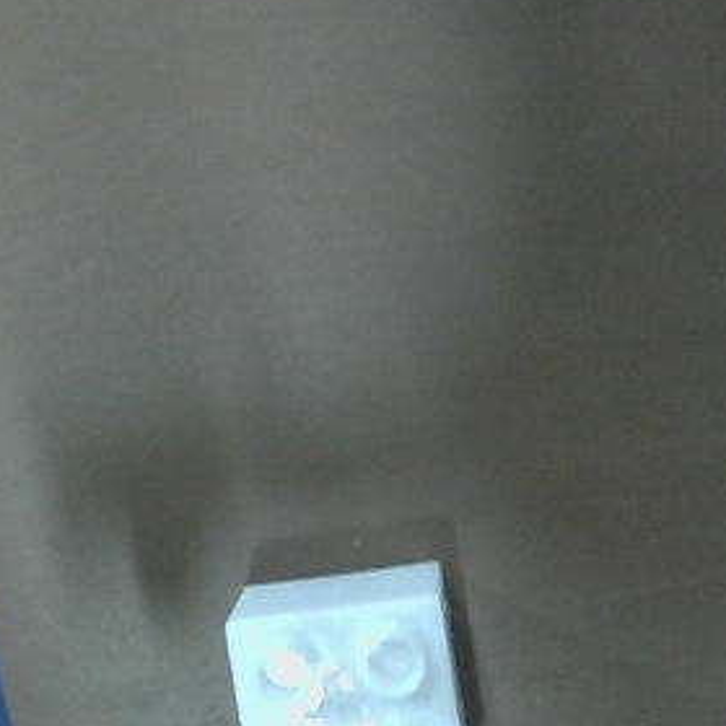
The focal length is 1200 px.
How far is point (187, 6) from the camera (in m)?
0.187
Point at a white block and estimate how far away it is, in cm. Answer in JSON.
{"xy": [346, 683], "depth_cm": 17.6}
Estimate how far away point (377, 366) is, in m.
0.189
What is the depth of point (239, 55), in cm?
18.7
